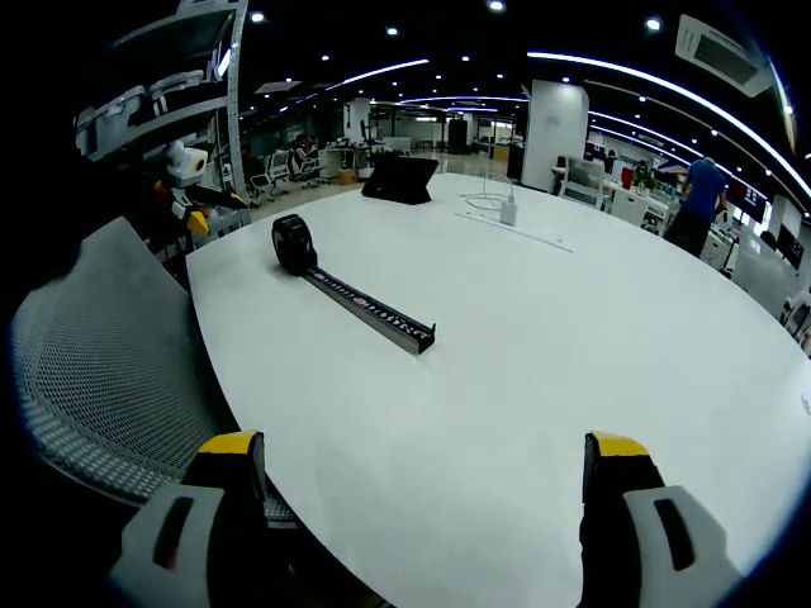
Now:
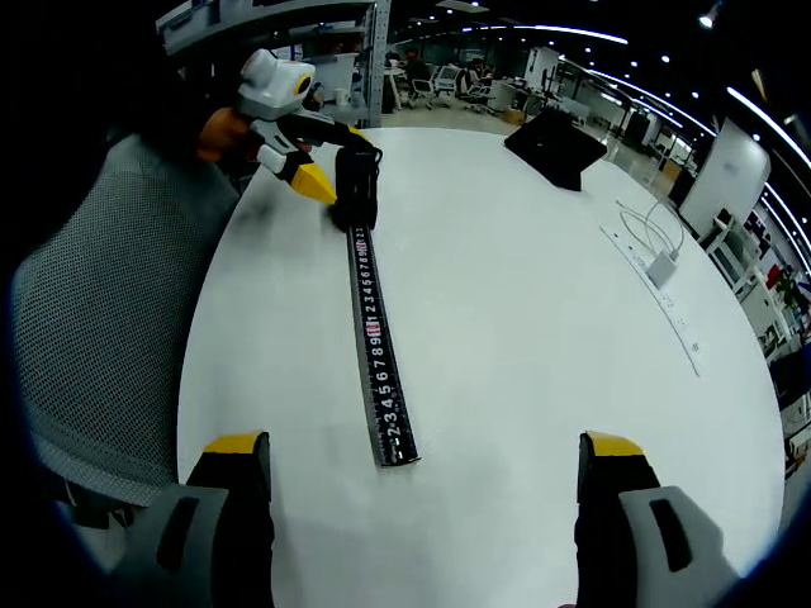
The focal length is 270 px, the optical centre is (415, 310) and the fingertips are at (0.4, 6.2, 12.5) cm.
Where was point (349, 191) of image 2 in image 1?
[294, 246]
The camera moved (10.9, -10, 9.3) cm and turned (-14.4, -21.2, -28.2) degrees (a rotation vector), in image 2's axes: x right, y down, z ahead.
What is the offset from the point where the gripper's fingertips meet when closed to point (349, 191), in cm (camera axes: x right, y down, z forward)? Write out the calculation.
In image 1: (294, 246)
Lens distortion: small
Without the rotation = (294, 246) rotated by (14.4, 21.2, 28.2) degrees = (453, 148)
Shift in x = 453 − 349 = 104 px
Pixels from centre = 453 − 415 = 38 px
Depth = (focal length × move right − pixels from centre × move ahead) / shift = (270 × 10.9 − 38 × 9.3) / 104 = (2943 − 353.4) / 104 = 2589.6 / 104 = 24.9 cm
Right of the camera ≈ -6.8 cm
Down from the camera ≈ -12.1 cm
From the fingertips = (right, down, depth) − fingertips = (-6.8, -12.1, 24.9) − (0.4, 6.2, 12.5) = (-7.2, -18.3, 12.4) cm
Would closing now pinch that exact spot? no
